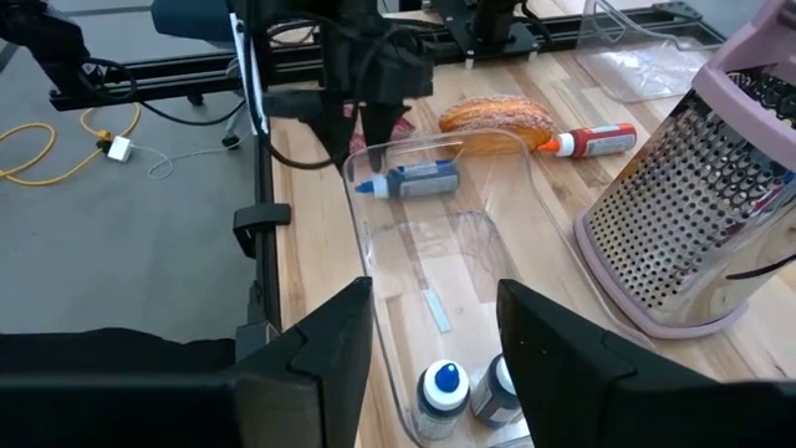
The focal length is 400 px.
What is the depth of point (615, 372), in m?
0.059
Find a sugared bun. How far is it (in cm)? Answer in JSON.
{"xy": [515, 113], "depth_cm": 47.0}
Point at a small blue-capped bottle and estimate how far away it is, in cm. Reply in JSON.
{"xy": [443, 383], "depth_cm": 24.8}
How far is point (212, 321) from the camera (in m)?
1.293
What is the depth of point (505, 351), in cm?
9.8
